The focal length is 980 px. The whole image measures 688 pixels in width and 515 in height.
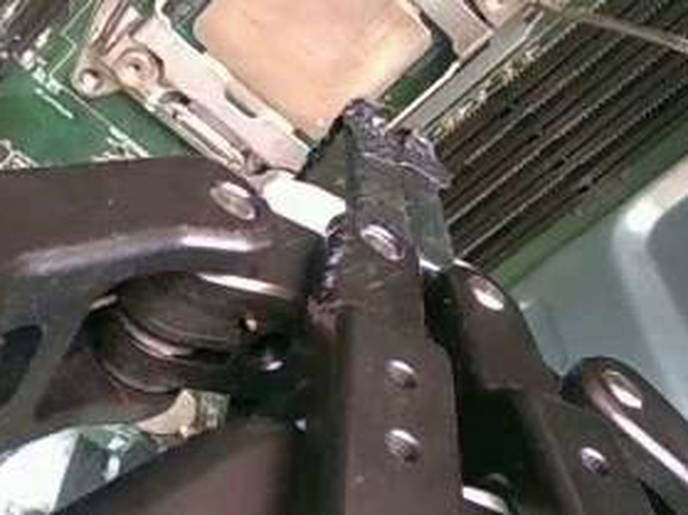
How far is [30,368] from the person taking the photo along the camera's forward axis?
9.3 cm

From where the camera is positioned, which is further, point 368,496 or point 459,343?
point 459,343

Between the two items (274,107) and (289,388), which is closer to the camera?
(289,388)

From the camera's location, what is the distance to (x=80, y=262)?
0.090 m

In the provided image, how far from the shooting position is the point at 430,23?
22.1 cm

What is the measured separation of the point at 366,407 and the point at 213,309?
0.030 metres

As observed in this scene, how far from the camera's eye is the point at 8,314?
0.083 m

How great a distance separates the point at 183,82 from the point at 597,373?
13.6cm

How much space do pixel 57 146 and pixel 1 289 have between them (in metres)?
0.170

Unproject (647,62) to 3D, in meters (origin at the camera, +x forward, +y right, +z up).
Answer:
(0.232, 0.071, 0.046)

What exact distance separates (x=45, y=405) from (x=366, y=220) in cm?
4.8

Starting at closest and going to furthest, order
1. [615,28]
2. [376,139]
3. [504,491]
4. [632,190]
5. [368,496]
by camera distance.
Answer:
[368,496], [504,491], [376,139], [615,28], [632,190]

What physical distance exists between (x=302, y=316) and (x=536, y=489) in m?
0.034

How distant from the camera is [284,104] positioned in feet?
0.746

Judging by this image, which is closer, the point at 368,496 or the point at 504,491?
the point at 368,496

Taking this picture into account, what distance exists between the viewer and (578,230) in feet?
0.848

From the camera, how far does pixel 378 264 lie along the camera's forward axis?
0.117 m

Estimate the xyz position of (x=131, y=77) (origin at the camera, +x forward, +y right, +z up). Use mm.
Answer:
(224, -49, 42)

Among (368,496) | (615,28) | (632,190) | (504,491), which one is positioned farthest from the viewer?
(632,190)

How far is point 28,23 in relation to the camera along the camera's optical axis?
0.220 metres

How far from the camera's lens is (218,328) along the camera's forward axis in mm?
110

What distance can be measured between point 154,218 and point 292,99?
0.429ft

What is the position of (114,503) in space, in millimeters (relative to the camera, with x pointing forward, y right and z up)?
(72, -17, -18)
